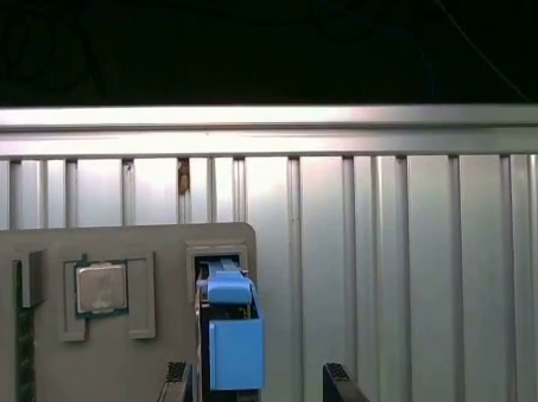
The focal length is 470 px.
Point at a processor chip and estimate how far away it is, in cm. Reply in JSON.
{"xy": [102, 281], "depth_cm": 31.5}
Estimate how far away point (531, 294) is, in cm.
34.7
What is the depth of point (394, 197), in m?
0.34
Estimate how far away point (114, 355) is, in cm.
32.2
